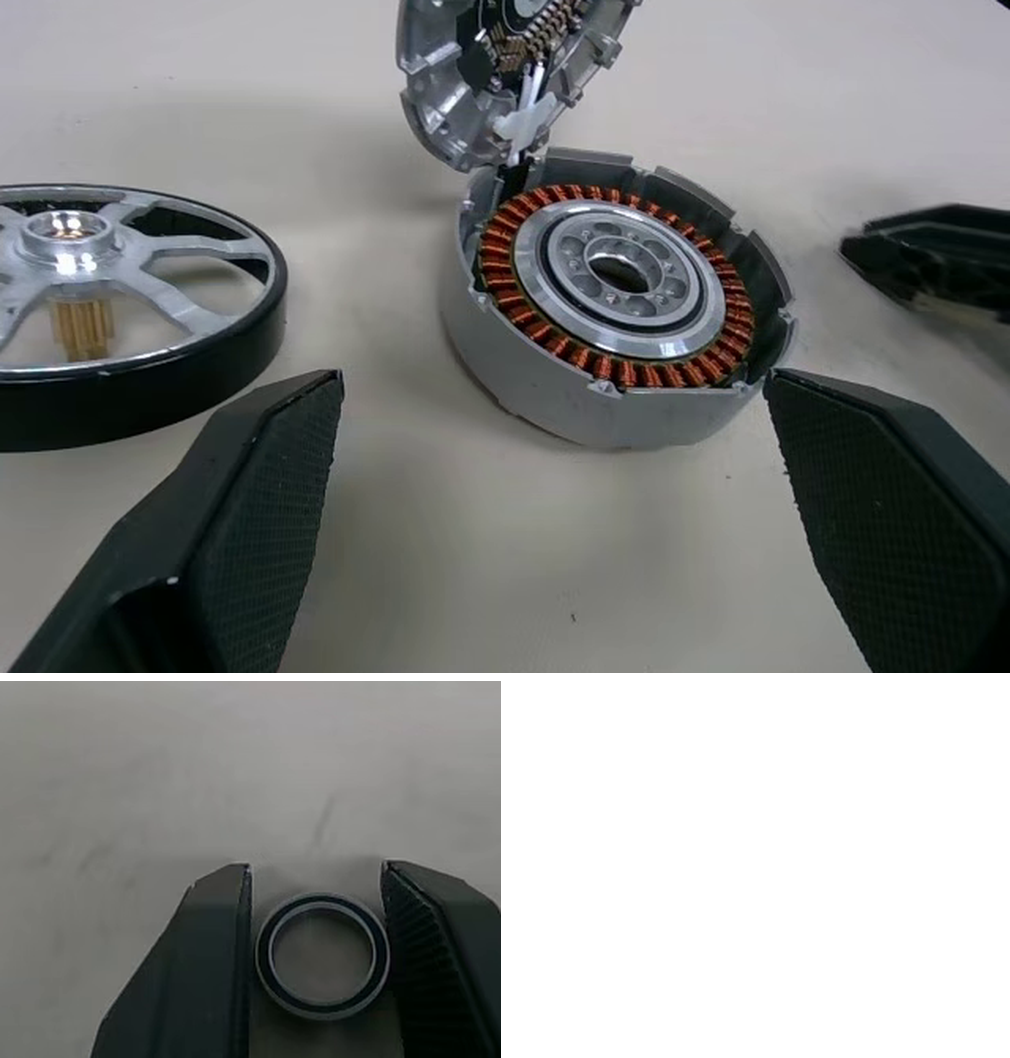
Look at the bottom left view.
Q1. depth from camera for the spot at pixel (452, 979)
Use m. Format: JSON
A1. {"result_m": 0.070}

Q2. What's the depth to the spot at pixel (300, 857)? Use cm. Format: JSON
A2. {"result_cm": 10.8}

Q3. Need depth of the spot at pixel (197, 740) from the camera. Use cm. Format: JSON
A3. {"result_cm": 12.2}

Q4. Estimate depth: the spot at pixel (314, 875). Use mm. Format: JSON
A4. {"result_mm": 107}

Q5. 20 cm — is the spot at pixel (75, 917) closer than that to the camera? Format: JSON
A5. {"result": true}

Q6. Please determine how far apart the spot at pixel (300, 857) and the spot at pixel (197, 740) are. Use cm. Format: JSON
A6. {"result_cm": 3.2}

